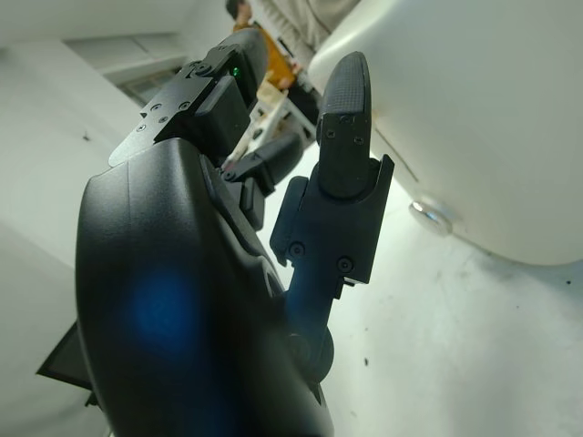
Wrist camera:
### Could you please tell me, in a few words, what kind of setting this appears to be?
An indoor room with white walls

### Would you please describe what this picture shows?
A black robotic hand with jointed fingers is seen close up beside a smooth white object with a small round metallic piece near its edge, with people partly visible in the background of a bright room.

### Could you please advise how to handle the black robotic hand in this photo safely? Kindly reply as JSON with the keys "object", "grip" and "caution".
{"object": "black robotic hand", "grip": "hold it by the solid palm housing rather than the fingers", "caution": "make sure it is powered off and avoid forcing or pinching the jointed fingers"}

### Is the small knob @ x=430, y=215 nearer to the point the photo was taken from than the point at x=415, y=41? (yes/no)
no

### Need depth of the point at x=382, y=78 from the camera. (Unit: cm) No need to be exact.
12 centimeters

